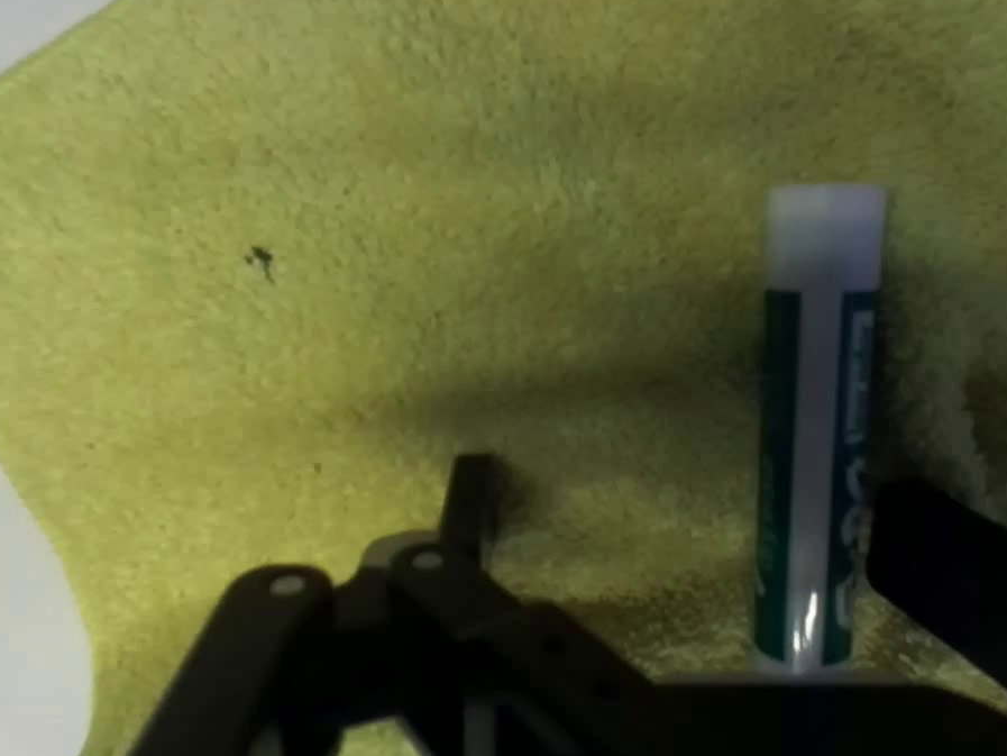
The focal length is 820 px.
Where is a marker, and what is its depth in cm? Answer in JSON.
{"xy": [826, 217], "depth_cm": 13.0}
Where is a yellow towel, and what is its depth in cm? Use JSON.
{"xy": [322, 239], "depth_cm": 15.5}
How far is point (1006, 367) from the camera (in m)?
0.138
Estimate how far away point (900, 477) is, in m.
0.152
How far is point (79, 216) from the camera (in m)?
0.164
